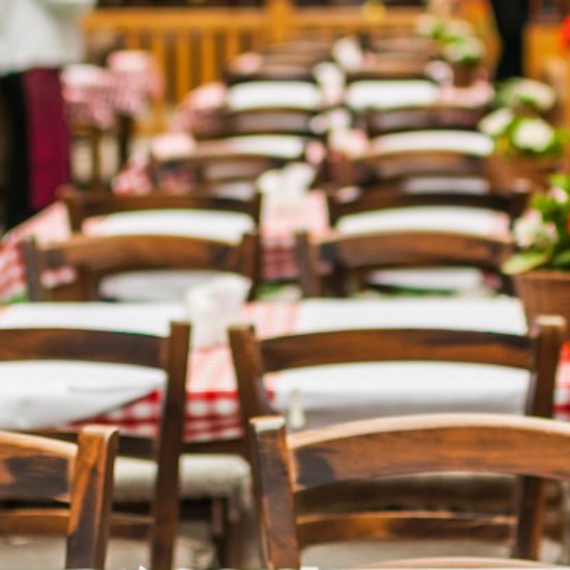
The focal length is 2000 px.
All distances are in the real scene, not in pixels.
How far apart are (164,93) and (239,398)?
12.7m

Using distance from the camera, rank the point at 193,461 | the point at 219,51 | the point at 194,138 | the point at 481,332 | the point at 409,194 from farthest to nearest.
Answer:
the point at 219,51
the point at 194,138
the point at 409,194
the point at 193,461
the point at 481,332

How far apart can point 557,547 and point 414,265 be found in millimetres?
1092

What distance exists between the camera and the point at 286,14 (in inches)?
628

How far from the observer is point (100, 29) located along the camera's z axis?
1555 cm

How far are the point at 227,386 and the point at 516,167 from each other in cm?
288

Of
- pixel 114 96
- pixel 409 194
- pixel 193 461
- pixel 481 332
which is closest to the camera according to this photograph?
pixel 481 332

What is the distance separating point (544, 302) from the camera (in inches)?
159

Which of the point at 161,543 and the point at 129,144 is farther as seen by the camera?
the point at 129,144

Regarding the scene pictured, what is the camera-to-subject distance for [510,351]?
349cm

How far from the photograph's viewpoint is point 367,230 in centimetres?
516

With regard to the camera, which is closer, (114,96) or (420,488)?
(420,488)

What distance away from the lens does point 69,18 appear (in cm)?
932

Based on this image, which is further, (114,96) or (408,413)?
(114,96)

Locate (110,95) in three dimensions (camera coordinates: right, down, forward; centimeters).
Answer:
(-102, -111, 1171)

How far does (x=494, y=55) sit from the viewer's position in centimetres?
1443

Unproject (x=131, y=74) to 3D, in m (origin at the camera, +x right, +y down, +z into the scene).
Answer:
(-0.91, -1.24, 11.83)

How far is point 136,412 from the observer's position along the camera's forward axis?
3.89 m

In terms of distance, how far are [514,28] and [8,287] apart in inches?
280

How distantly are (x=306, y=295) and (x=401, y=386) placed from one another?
42.7 inches

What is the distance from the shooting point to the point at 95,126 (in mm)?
11396

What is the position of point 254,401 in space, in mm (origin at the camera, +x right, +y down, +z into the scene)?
(-52, 204, 3536)

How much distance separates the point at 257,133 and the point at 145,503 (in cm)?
431
